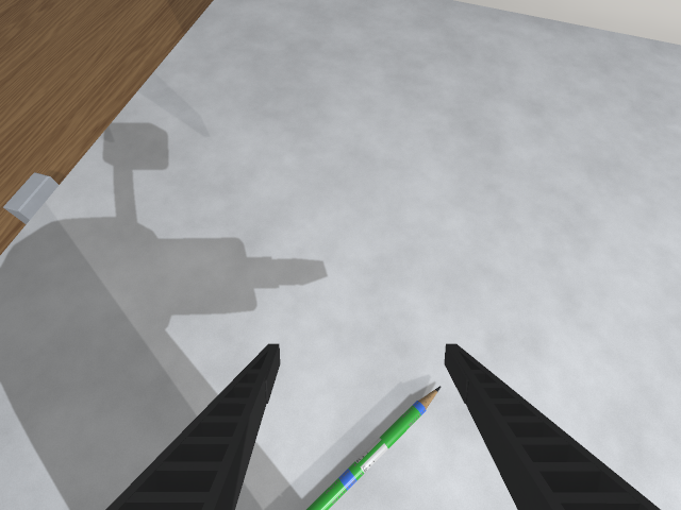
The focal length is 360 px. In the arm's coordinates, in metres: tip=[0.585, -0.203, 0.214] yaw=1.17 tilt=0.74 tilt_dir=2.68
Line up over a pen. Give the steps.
Pen: at (372, 454)
Where the gripper would land if lowered vertically: (346, 387)
Gap right in the picture ≈ 0.017 m
Gap up in the picture ≈ -0.045 m
Picture right, in the arm's axes = (cos(yaw), sin(yaw)) = (cos(1.17), sin(1.17)) = (0.390, 0.921)
Picture up, in the arm's axes = (-sin(yaw), cos(yaw)) = (-0.921, 0.390)
Move = gap right · picture right + gap up · picture up = 0.017 · (0.390, 0.921) + (-0.045) · (-0.921, 0.390) = (0.048, -0.002) m
New position = tip + move = (0.585, -0.203) + (0.048, -0.002) = (0.633, -0.205) m
Distance to move = √(0.048² + (-0.002)²) = 0.048 m
Lined up before moving (within 0.02 m)? 0.048 ≥ 0.02, so no
